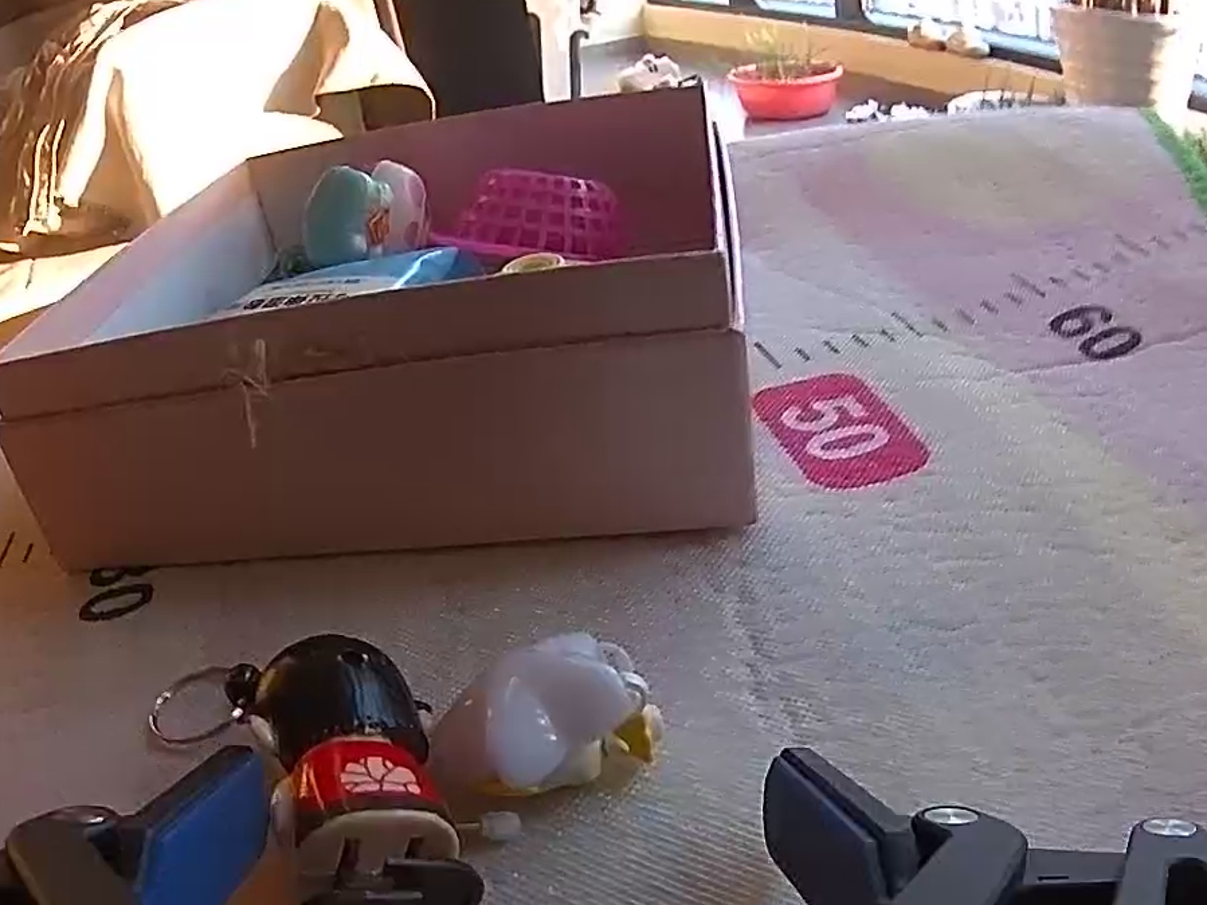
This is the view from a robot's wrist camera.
What depth does the camera see the white toy at (563, 710) at?
Around 16.9 cm.
How wide is the white toy at (563, 710), so I know how far to open the claw?
I'd put it at 2.6 cm.
how far away is the cardboard box at (577, 402) from the camera in this shot
Its depth is about 21.9 cm.
Tell me the actual length of the white toy at (563, 710).
I'd guess 3.9 cm.
